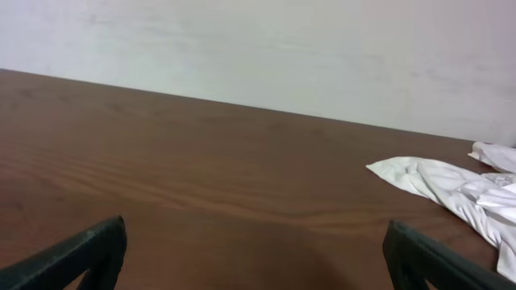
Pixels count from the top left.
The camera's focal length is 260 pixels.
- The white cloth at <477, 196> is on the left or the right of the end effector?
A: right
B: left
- A: right
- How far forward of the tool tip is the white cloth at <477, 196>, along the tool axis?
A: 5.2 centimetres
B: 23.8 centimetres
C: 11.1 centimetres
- B: 23.8 centimetres
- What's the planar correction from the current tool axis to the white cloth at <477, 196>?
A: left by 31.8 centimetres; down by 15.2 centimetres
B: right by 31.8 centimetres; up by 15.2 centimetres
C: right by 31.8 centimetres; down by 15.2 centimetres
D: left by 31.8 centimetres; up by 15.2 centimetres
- C: right by 31.8 centimetres; down by 15.2 centimetres
